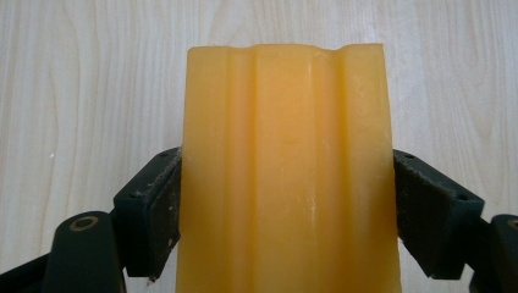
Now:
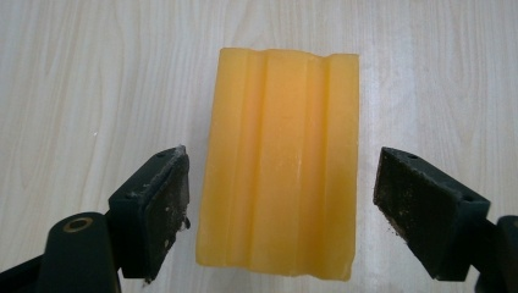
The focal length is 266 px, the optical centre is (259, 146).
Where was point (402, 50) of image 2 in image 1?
[407, 34]
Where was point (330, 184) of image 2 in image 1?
[352, 224]
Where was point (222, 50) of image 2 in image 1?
[192, 50]
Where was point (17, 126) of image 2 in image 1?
out of view
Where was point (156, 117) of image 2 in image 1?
[125, 131]
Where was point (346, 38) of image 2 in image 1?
[342, 22]
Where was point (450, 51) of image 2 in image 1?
[461, 32]
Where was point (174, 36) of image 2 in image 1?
[138, 30]
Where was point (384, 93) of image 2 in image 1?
[390, 85]
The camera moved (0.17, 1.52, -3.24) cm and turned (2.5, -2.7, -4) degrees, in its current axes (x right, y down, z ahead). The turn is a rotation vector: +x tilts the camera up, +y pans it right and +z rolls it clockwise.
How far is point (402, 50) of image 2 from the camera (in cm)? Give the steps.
Same point in image 1: (407, 34)
Lens distortion: small
With the camera's turn undone = (407, 34) rotated by (-2.5, 2.7, 4) degrees = (428, 56)
Shift in x = 428 - 402 = 26 px
Pixels from centre = 428 - 259 = 169 px
Depth = (focal length · move right - pixels from centre · move ahead) / shift = (266 · 0.17 - 169 · (-3.24)) / 26 = (45.22 - (-547.56)) / 26 = 592.78 / 26 = 22.8 cm
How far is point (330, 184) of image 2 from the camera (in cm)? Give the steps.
Same point in image 1: (352, 224)
Lens distortion: small
With the camera's turn undone = (352, 224) rotated by (-2.5, 2.7, 4) degrees = (361, 245)
Shift in y = 245 - 184 = 61 px
Pixels from centre = 245 - 146 = 99 px
Depth = (focal length · move down - pixels from centre · move ahead) / shift = (266 · 1.52 - 99 · (-3.24)) / 61 = (404.32 - (-320.76)) / 61 = 725.08 / 61 = 11.9 cm
